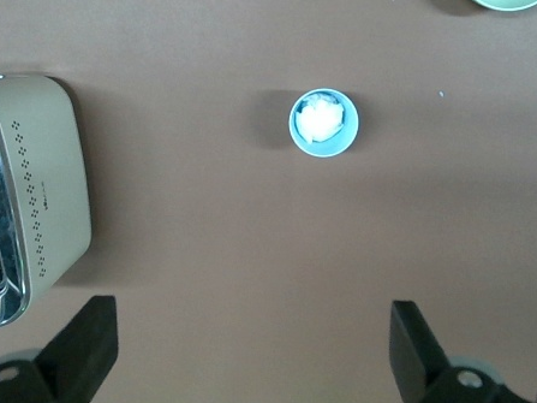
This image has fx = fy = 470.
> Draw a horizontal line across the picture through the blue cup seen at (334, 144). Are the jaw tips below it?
Yes
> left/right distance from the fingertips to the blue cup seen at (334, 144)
Right by 2.7 inches
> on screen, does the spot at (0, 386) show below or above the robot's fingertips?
Below
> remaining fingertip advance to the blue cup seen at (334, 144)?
Approx. 15.4 inches
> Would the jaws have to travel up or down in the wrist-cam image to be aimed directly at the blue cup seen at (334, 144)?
Up
